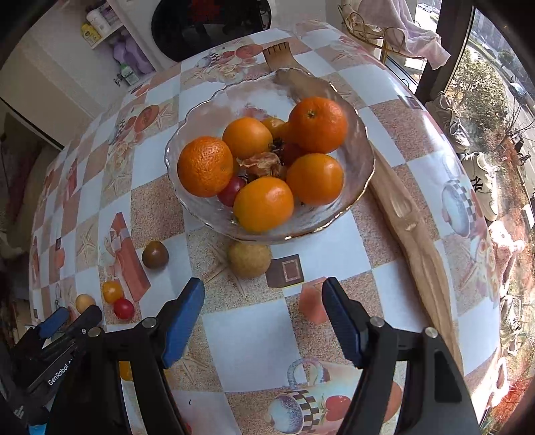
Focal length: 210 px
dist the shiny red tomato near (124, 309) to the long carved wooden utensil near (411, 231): 233 millimeters
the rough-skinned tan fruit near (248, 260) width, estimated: 26 millimeters
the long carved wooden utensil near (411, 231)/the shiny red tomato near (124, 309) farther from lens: the shiny red tomato
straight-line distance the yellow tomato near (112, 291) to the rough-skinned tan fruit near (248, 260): 133 millimeters
